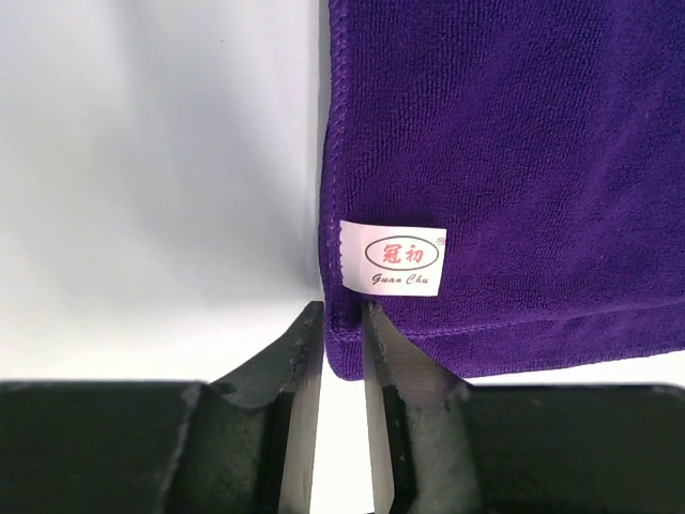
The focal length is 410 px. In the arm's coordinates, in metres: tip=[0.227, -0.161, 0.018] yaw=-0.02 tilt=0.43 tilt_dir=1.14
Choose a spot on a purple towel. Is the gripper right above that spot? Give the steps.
Purple towel: pixel (517, 125)
Where the gripper would land: (337, 302)
Offset right in the image: about 0.059 m
Offset up in the image: about 0.062 m
Image right, in the arm's axes = (cos(yaw), sin(yaw)) = (cos(-0.02), sin(-0.02)) = (1.000, -0.020)
Image up, in the arm's axes = (-sin(yaw), cos(yaw)) = (0.020, 1.000)
Move = offset right * image right + offset up * image up = 0.059 * (1.000, -0.020) + 0.062 * (0.020, 1.000) = (0.060, 0.061) m
New position = tip + move = (0.227, -0.161) + (0.060, 0.061) = (0.287, -0.100) m
Length of the move = sqrt(0.060^2 + 0.061^2) = 0.086 m
Lined up (within 0.02 m)? 0.086 >= 0.02, so no
